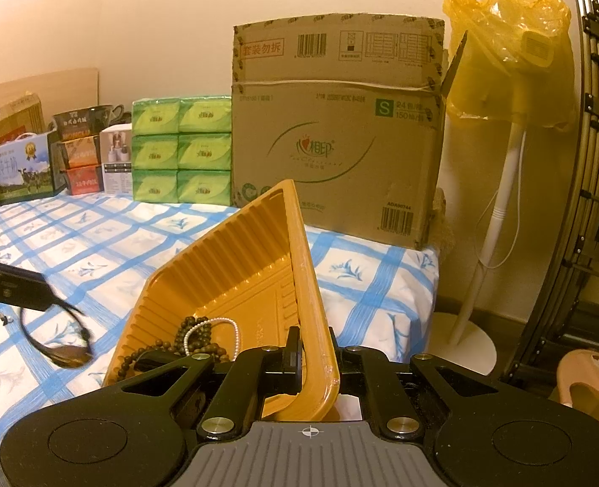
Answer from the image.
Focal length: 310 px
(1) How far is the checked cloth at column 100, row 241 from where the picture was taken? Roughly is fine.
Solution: 51 cm
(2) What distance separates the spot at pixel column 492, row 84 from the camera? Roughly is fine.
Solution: 57 cm
